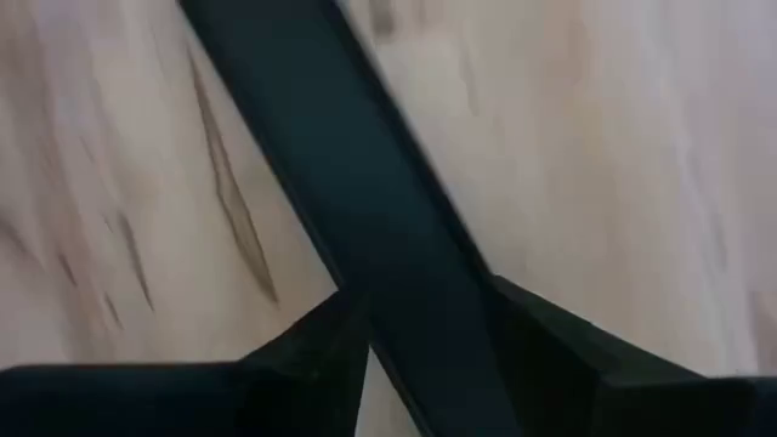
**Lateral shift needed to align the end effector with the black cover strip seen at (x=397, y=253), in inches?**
left: 0.3 inches

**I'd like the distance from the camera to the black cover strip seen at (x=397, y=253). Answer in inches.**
about 5.9 inches

